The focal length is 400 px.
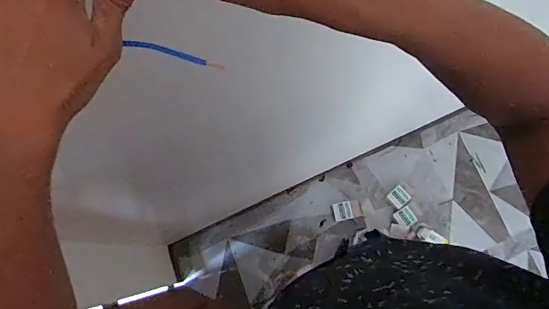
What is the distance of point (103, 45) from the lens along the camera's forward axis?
23.9 centimetres

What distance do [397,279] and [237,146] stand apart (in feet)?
4.798

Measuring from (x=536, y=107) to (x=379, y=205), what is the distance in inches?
63.04

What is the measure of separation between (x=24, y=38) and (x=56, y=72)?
0.023 metres

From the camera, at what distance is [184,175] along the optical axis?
5.843 feet

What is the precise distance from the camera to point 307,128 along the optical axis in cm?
192.4

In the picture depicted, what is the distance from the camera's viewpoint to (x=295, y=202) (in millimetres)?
1880

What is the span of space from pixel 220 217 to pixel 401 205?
82.9 cm

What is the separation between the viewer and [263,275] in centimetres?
181.5

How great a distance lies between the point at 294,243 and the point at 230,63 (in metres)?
0.873

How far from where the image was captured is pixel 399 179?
1.874 meters

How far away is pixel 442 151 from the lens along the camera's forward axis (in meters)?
1.859

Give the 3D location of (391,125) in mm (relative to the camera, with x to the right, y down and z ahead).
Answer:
(547, -136, 1873)

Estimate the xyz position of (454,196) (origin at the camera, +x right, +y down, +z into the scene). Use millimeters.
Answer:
(838, 193, 1861)

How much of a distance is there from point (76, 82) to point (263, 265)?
1.688 meters

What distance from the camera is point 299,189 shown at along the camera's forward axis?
1893 mm

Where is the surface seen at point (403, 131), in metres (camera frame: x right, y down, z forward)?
(0.600, -0.108, 1.859)

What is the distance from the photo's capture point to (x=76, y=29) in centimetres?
22.7
